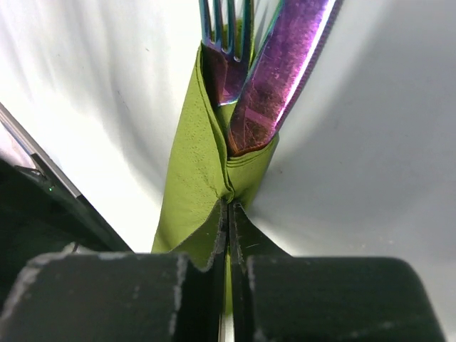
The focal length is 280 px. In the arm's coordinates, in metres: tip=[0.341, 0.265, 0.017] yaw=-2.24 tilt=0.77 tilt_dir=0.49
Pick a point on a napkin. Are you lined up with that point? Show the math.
Napkin: at (189, 179)
Where the gripper would land if lowered vertically: (236, 198)
Error right in the picture ≈ -0.025 m
Error up in the picture ≈ 0.009 m
Picture right, in the arm's axes = (cos(yaw), sin(yaw)) = (cos(-2.24), sin(-2.24)) = (-0.620, -0.784)
Picture up, in the arm's axes = (-sin(yaw), cos(yaw)) = (0.784, -0.620)
Move = error right * picture right + error up * picture up = -0.025 * (-0.620, -0.784) + 0.009 * (0.784, -0.620) = (0.023, 0.014) m
Goal = tip + move = (0.341, 0.265) + (0.023, 0.014) = (0.364, 0.279) m
Length of the move = sqrt(0.023^2 + 0.014^2) = 0.027 m
Lined up (within 0.02 m)? 0.027 >= 0.02, so no
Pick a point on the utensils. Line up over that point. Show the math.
Utensils: at (263, 92)
Where the gripper would land if lowered vertically: (236, 198)
Error right in the picture ≈ 0.023 m
Error up in the picture ≈ 0.068 m
Picture right, in the arm's axes = (cos(yaw), sin(yaw)) = (cos(-2.24), sin(-2.24)) = (-0.620, -0.784)
Picture up, in the arm's axes = (-sin(yaw), cos(yaw)) = (0.784, -0.620)
Move = error right * picture right + error up * picture up = 0.023 * (-0.620, -0.784) + 0.068 * (0.784, -0.620) = (0.039, -0.060) m
Goal = tip + move = (0.341, 0.265) + (0.039, -0.060) = (0.380, 0.205) m
Length of the move = sqrt(0.039^2 + (-0.060)^2) = 0.072 m
Lined up already (within 0.02 m)? 0.072 >= 0.02, so no
